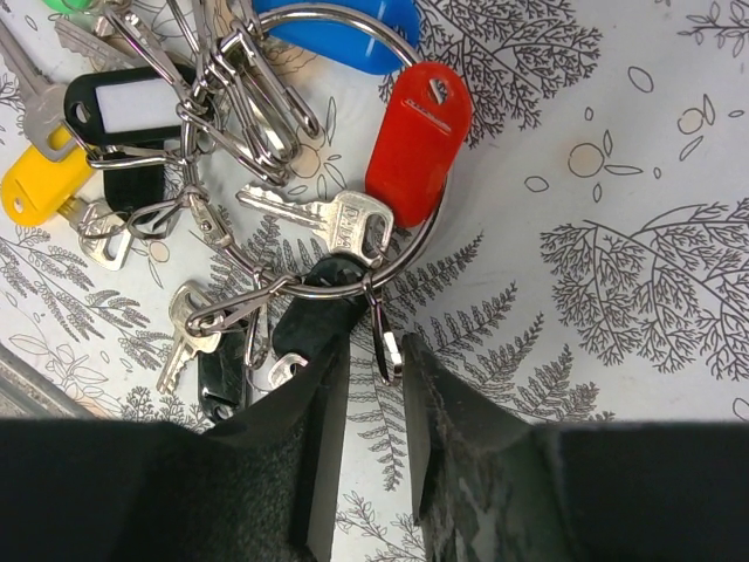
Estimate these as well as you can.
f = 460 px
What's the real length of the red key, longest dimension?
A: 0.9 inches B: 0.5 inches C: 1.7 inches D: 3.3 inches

C

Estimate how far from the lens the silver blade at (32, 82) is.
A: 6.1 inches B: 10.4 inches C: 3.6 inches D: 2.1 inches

A

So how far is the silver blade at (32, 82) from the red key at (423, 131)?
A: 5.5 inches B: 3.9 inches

A

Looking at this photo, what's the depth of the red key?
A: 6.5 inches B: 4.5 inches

B

